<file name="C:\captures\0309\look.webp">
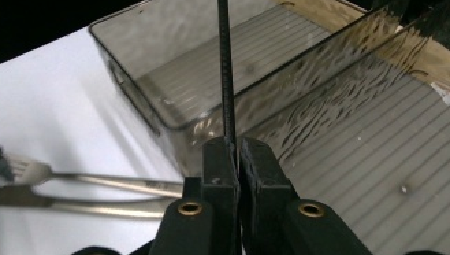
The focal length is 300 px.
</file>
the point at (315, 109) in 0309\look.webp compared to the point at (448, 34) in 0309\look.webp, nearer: point at (315, 109) in 0309\look.webp
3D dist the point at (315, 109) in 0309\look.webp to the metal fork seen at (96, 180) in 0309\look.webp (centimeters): 19
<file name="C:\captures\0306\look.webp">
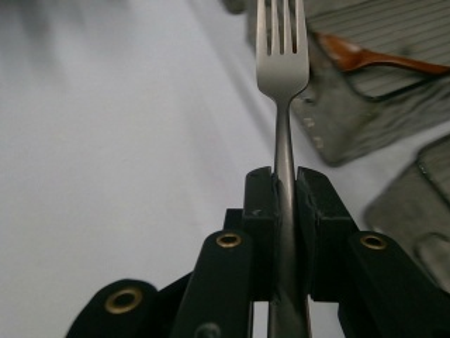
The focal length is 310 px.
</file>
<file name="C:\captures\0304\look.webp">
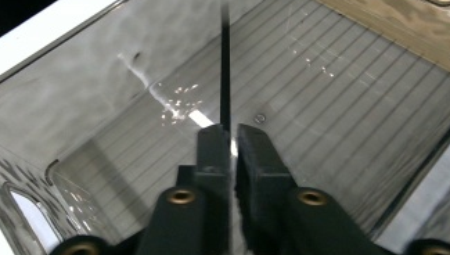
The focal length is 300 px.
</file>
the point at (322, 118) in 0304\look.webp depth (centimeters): 20
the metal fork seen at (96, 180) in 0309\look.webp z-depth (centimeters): 25
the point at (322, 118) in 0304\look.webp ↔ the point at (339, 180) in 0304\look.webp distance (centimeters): 4
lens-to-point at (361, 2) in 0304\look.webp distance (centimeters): 24
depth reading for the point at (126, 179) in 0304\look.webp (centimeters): 19
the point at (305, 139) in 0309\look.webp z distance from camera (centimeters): 25
